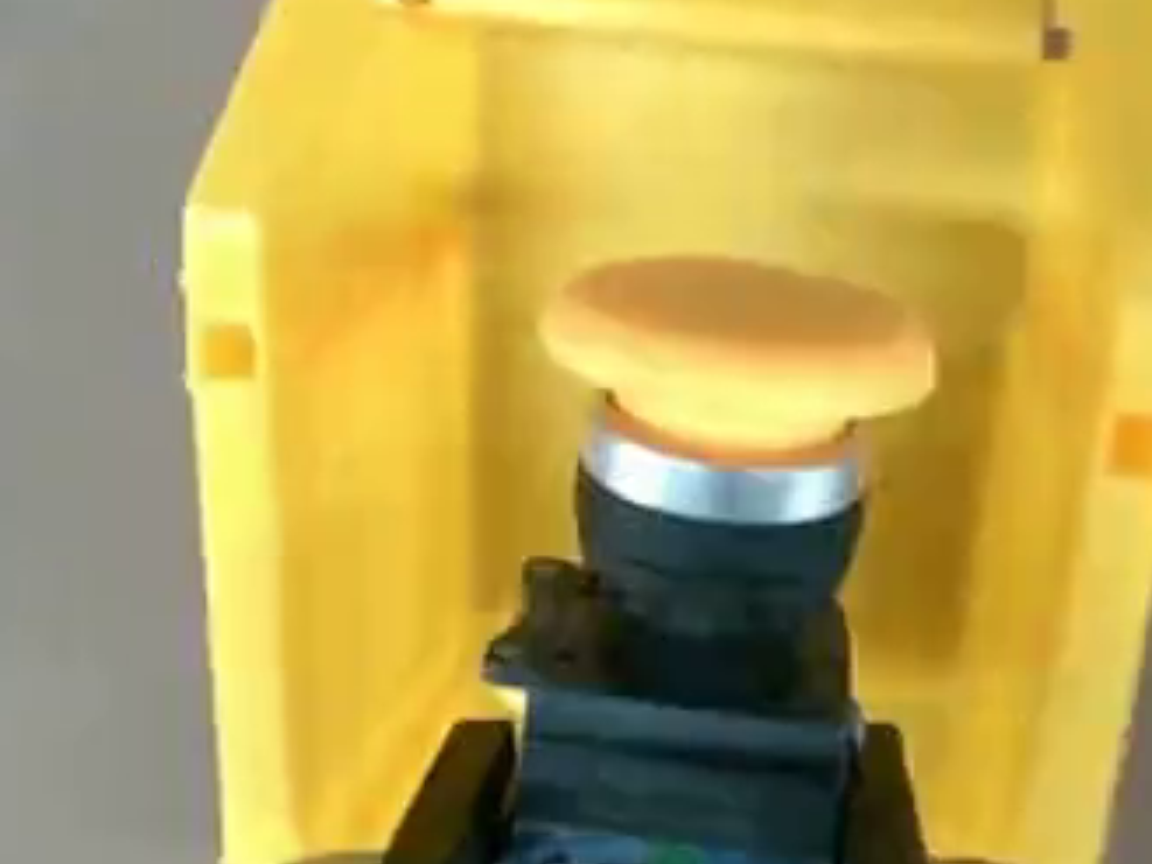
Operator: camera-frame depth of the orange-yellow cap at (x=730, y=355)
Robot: 0.120 meters.
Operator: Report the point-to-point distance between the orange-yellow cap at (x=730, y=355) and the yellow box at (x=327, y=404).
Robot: 0.073 meters.
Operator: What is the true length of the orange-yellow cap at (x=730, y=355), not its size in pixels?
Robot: 0.036 meters.
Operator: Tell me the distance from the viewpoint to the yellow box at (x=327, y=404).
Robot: 0.171 meters.
